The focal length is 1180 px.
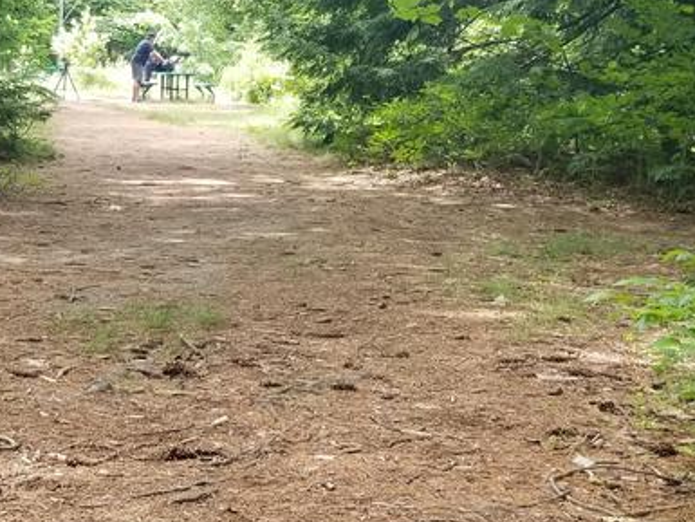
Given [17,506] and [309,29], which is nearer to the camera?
[17,506]

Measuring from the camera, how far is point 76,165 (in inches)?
608

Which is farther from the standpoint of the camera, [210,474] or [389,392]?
[389,392]

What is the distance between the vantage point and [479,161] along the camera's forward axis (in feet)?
48.0

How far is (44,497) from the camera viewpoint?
3401mm

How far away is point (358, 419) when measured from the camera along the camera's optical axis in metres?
4.25

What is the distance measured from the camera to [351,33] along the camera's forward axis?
50.0 ft

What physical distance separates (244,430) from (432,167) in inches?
437

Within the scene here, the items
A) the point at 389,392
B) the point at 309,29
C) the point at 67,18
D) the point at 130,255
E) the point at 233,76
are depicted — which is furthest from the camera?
the point at 67,18

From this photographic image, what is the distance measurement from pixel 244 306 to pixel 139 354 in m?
1.23

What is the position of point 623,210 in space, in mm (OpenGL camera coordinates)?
(2695, 496, -11649)

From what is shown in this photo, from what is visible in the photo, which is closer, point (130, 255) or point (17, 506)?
point (17, 506)

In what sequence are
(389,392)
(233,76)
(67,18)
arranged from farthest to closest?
1. (67,18)
2. (233,76)
3. (389,392)

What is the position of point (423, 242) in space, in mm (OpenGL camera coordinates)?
(578, 140, -9131)

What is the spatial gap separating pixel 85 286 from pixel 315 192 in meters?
6.25

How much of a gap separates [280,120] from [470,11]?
31.1ft

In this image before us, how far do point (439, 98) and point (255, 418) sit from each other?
10.8 m

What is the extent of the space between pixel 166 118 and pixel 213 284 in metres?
18.9

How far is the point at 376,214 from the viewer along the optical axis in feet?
35.9

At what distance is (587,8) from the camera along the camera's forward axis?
13927 mm

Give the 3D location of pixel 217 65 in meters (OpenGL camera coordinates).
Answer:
(-4.23, 6.30, -38.03)

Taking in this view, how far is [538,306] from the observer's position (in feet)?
21.5

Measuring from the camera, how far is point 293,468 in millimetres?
3711
